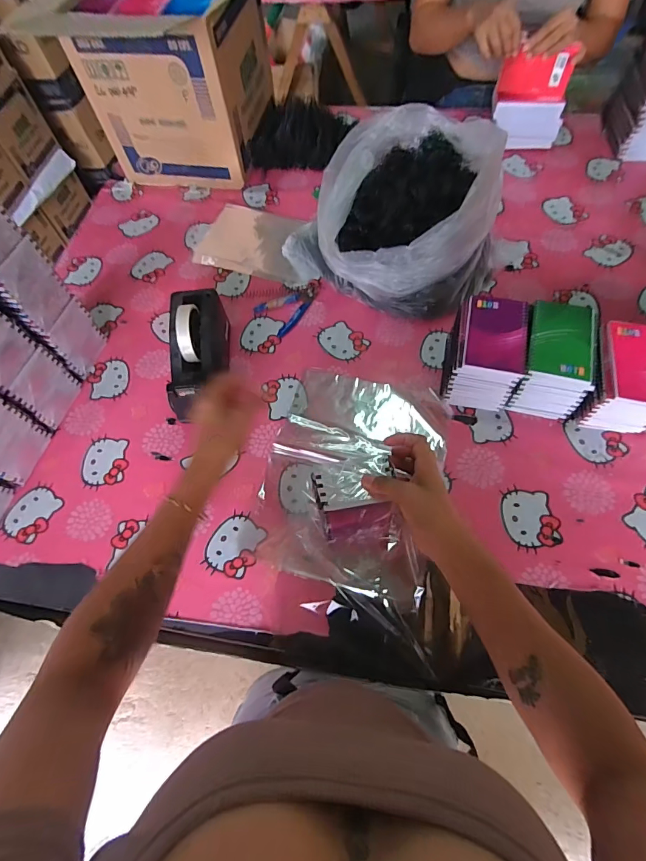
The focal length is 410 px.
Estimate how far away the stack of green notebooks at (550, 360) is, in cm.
61.2
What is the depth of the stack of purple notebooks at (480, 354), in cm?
61.7
